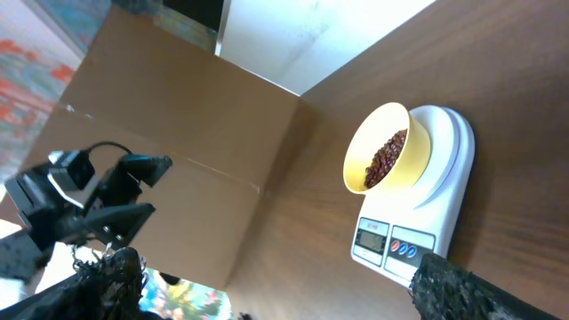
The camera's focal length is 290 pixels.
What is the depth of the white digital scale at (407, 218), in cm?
34.2
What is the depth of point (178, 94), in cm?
106.9
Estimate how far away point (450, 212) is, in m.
0.293
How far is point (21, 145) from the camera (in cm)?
178.1
